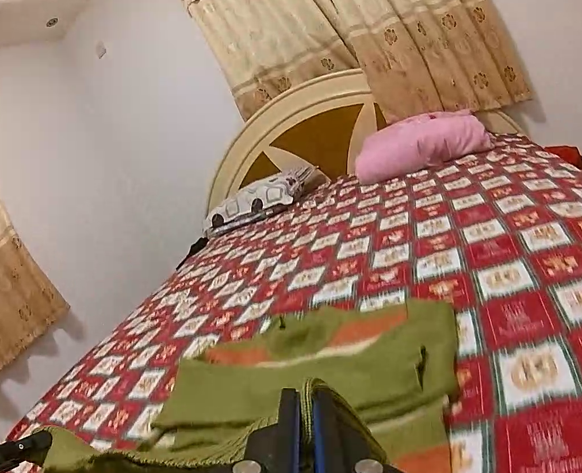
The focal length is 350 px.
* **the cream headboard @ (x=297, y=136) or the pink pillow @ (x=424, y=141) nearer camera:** The pink pillow.
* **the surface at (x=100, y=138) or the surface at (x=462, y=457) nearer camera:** The surface at (x=462, y=457).
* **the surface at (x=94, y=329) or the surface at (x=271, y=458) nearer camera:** The surface at (x=271, y=458).
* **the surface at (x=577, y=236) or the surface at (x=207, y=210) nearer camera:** The surface at (x=577, y=236).
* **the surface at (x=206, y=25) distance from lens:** 1.8m.
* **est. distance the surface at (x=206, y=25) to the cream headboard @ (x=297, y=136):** 0.9m.
